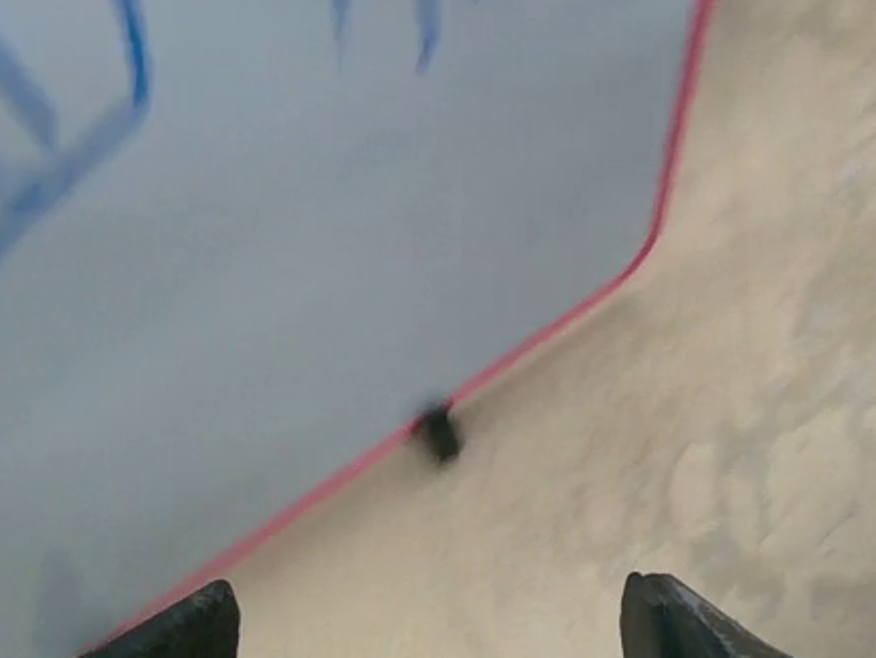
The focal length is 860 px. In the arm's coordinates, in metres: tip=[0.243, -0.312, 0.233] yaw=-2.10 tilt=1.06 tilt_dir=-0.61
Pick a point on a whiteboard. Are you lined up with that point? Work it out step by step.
Whiteboard: at (97, 219)
Spot straight below the gripper: (391, 615)
Error right in the picture ≈ -0.068 m
Error up in the picture ≈ 0.071 m
Picture right, in the arm's axes = (cos(yaw), sin(yaw)) = (cos(-2.10), sin(-2.10)) = (-0.505, -0.863)
Picture up, in the arm's axes = (-sin(yaw), cos(yaw)) = (0.863, -0.505)
Move = error right * picture right + error up * picture up = -0.068 * (-0.505, -0.863) + 0.071 * (0.863, -0.505) = (0.096, 0.023) m
New position = tip + move = (0.243, -0.312) + (0.096, 0.023) = (0.339, -0.289) m
Distance to move = sqrt(0.096^2 + 0.023^2) = 0.099 m
Lined up (within 0.02 m)? 0.099 >= 0.02, so no
